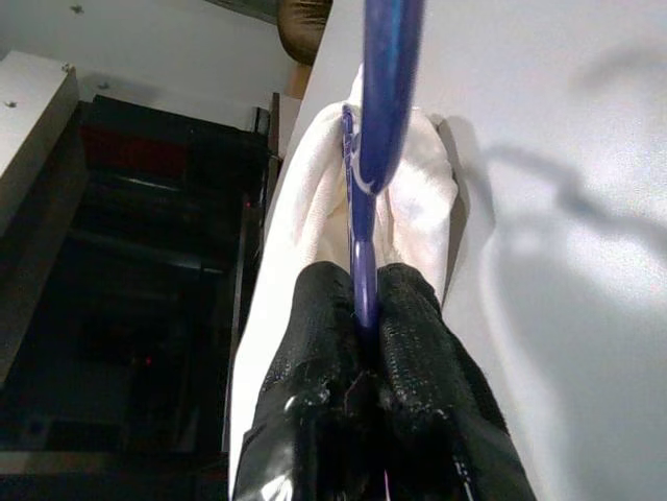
Q1. What's the distance from my viewpoint to point 647,149? Measure in centimeters. Use a full sentence.
A1. The distance between the lens and point 647,149 is 12.6 centimetres.

Q2. the depth at point 395,254? Measure in centimeters. Use a full sentence.
A2. The estimated depth of point 395,254 from the camera is 22.2 centimetres.

Q3. Tell me the distance from the viewpoint to point 320,229. Measure in centimeters. Use a full sentence.
A3. Judging by eye, point 320,229 is 18.7 centimetres from the camera.

Q4. How far off is point 468,33 from whoever took this picture? Measure in centimeters. Use a full sentence.
A4. In camera coordinates, point 468,33 has a depth of 23.4 centimetres.

Q5. Compute the depth of point 582,71 in camera coordinates. Measure in centimeters. Use a full sentence.
A5. The distance from the camera to point 582,71 is 15.4 centimetres.

Q6. What's the range from the camera to point 482,375? Measure in centimeters. Use a full sentence.
A6. The camera sees point 482,375 at a depth of 6.5 centimetres.

